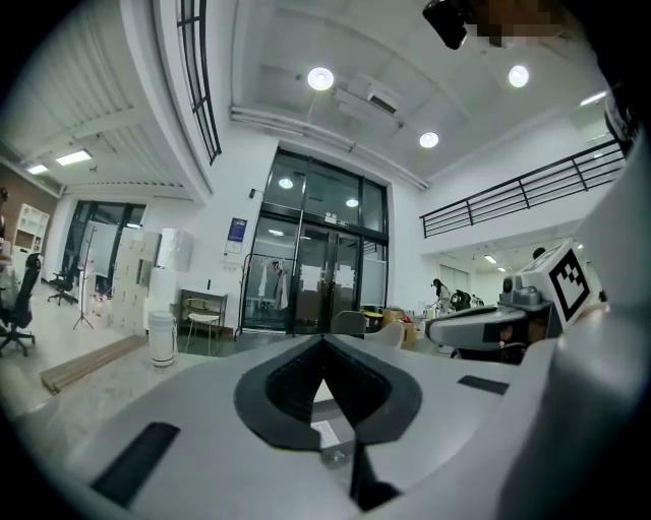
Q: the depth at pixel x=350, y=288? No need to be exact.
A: Approx. 3.6 m.
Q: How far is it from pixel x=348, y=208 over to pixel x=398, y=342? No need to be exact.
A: Approx. 3.5 m.
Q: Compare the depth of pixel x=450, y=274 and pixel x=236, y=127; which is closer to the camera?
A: Pixel x=236, y=127.
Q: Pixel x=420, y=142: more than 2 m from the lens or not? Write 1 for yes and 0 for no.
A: 1
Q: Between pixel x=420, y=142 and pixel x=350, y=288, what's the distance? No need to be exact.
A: Approx. 4.3 m.
